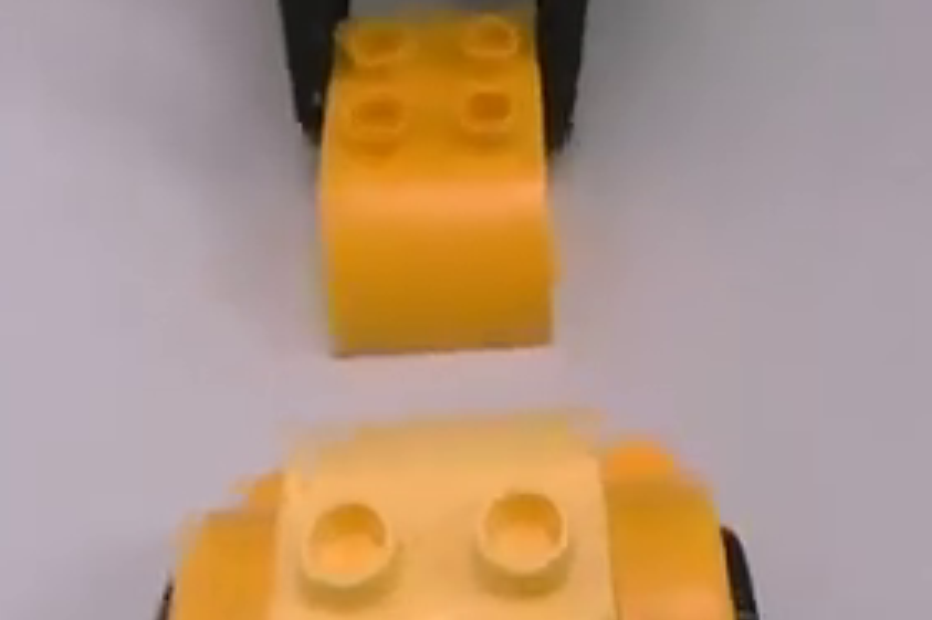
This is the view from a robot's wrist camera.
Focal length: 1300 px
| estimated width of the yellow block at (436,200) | 3 centimeters |
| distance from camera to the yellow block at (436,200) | 18 centimeters |
